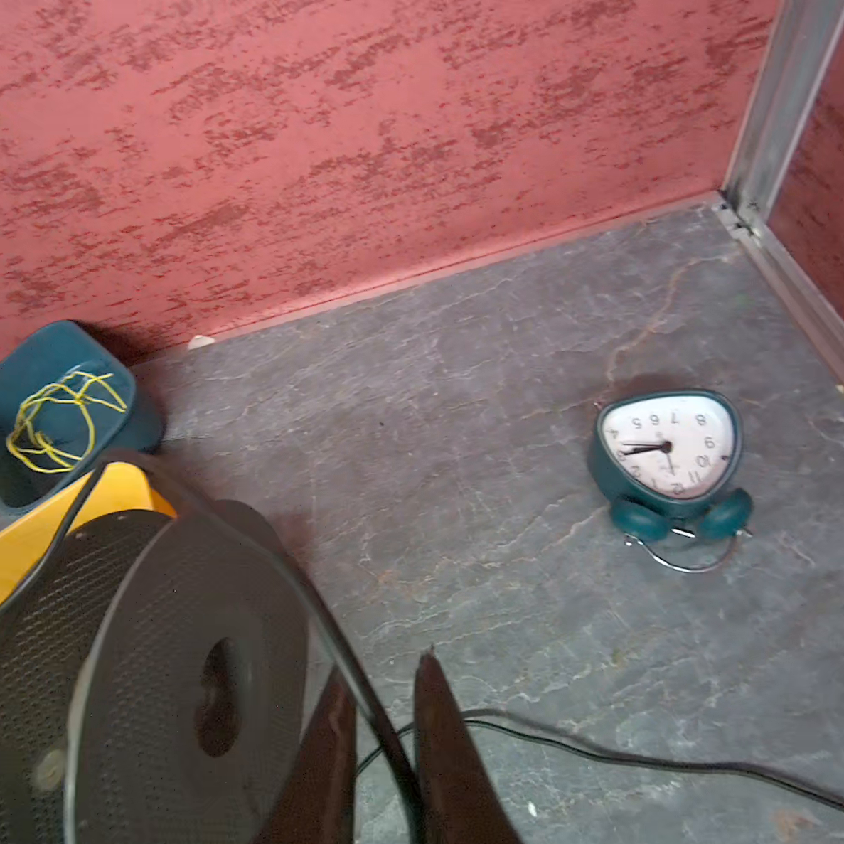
**Question:** Forward distance along the approach axis, fingertips to the teal clock at 667,446 in mm?
**Answer:** 207

**Question:** Forward distance along the approach axis, fingertips to the spool at 146,687 in mm?
**Answer:** 77

**Question:** Figure out whether the teal clock at 667,446 lies left or right of the hand.
**Answer:** right

**Question:** How far across, left or right, is the spool at 146,687 from the jaws in mm?
**Answer:** left by 99

